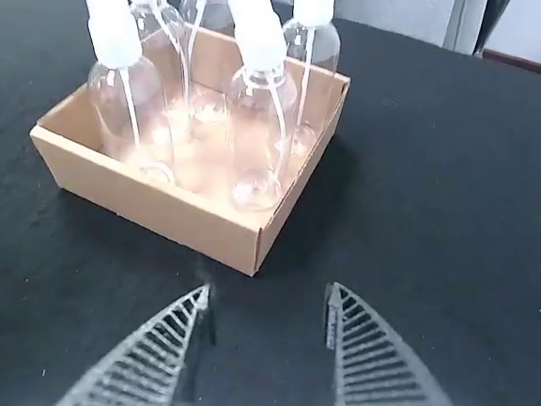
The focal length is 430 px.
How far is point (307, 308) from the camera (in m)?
0.251
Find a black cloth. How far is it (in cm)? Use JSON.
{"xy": [425, 210], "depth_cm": 29.0}
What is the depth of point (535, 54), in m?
1.258
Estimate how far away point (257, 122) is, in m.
0.227
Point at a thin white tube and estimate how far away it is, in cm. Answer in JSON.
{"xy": [311, 30], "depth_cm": 25.1}
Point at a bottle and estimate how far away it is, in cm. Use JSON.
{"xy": [125, 86], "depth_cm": 22.0}
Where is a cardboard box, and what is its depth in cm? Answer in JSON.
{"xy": [205, 225], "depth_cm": 23.9}
